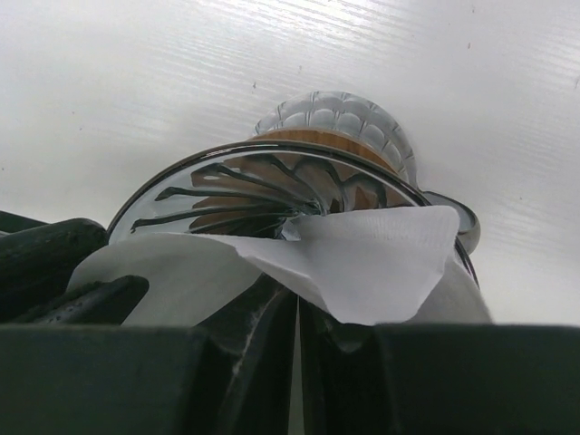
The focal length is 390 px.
real distance the surface at 351,278 to the surface at 442,60 ... 189mm
estimated 3D distance, the surface at 107,194 to the surface at 248,130 ... 118mm
more distant: the surface at 498,271 or the surface at 351,278 ... The surface at 498,271
viewer distance to the surface at 442,60 ... 225mm
3D dist the surface at 96,62 to the surface at 498,271 ... 305mm
